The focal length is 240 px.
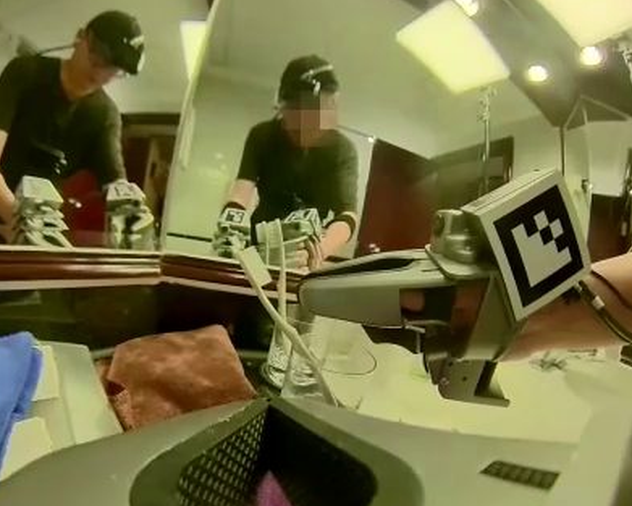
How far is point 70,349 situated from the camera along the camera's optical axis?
0.499ft

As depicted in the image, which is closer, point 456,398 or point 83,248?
point 456,398

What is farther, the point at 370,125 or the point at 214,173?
the point at 370,125

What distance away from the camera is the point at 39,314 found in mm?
150

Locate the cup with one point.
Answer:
[311,359]

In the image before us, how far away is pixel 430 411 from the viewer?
0.280 meters

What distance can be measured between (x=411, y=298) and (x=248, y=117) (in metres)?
1.918

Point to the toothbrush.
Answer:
(267,301)

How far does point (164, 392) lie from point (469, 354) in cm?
24.5

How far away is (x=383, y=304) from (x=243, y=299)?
0.225 meters

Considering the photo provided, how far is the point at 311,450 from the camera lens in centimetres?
6.7

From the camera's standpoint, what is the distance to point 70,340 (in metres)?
0.181

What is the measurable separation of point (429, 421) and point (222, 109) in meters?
1.991

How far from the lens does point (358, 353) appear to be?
1.180 ft

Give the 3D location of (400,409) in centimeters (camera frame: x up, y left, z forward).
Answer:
(-19.5, -11.4, 27.5)

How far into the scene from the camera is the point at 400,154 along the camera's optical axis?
2.092 metres

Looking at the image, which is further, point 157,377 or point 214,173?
point 214,173

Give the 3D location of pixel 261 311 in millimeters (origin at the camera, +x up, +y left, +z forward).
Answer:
(-84, 78, 337)

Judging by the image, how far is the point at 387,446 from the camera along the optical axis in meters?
0.058
